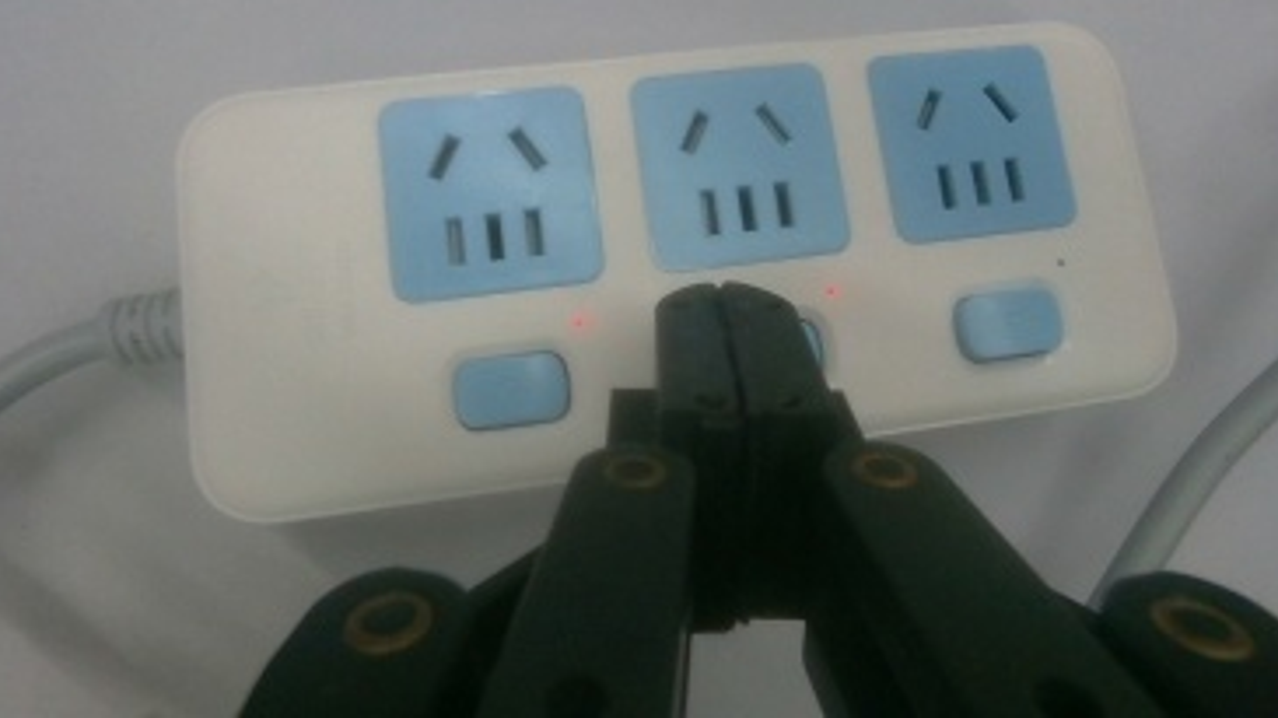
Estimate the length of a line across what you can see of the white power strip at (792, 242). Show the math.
Real span ≈ 16.4 cm
Opposite edges: (186, 318), (1145, 198)
Apparent span = √((1145 - 186)² + (318 - 198)²) = 966 px
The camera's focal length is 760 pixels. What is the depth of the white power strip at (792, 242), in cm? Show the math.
Distance = focal length · real span / apparent span = 760 · 16.4 / 966 = 12.9 cm
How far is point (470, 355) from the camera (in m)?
0.121
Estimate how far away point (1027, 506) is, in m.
0.156
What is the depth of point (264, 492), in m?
0.116
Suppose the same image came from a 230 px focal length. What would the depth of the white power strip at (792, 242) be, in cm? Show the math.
Distance = focal length · real span / apparent span = 230 · 16.4 / 966 = 3.9 cm
